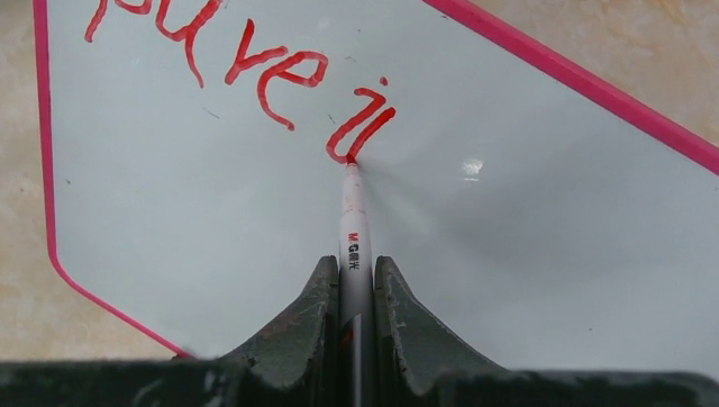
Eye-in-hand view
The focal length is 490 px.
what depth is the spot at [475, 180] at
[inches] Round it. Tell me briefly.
The camera sees the spot at [475, 180] at a depth of 7 inches.

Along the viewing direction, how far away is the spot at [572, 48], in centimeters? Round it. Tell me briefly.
The distance from the camera to the spot at [572, 48] is 38 centimeters.

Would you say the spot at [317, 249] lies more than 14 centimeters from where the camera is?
yes

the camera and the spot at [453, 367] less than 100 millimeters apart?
yes

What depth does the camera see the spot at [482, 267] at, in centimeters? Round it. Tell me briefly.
The depth of the spot at [482, 267] is 19 centimeters.

